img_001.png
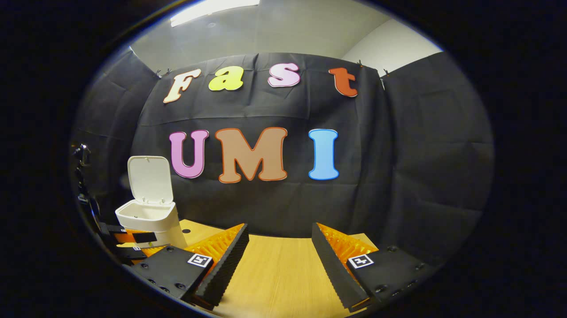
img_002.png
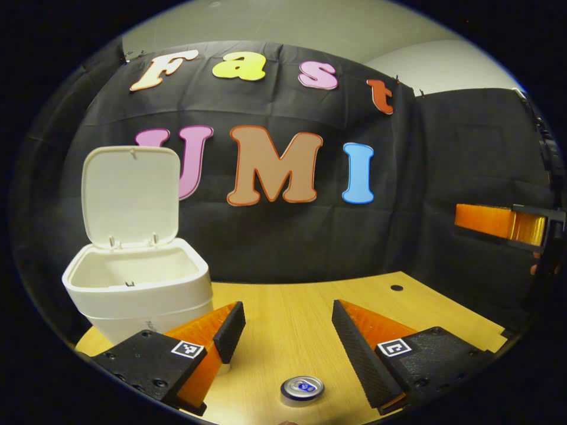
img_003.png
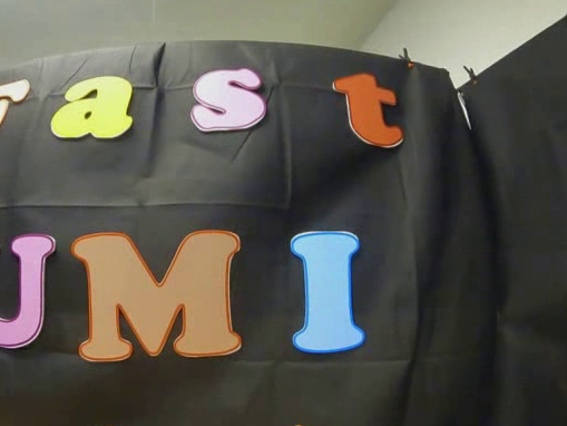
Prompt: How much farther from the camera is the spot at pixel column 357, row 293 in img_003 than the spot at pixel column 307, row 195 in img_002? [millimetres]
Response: 114 mm.

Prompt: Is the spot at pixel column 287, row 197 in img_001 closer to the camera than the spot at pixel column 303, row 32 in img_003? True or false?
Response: True.

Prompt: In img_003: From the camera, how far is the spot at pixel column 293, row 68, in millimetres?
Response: 972 mm.

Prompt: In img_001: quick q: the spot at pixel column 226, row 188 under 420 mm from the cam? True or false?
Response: False.

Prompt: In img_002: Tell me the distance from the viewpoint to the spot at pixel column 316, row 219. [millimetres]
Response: 683 mm.

